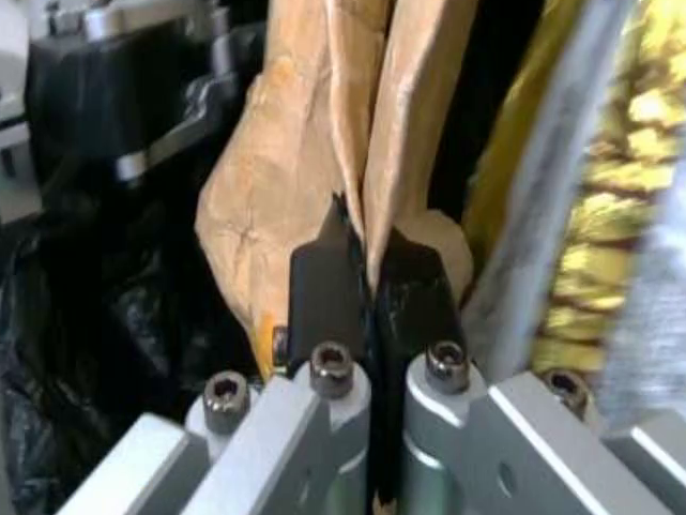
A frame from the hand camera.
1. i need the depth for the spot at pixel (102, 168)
17.8 cm
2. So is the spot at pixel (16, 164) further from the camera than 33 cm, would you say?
No
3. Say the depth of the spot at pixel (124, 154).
17.4 cm
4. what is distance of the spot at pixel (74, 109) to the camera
16.5 cm
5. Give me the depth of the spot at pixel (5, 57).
15.1 cm
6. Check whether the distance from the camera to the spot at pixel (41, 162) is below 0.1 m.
No
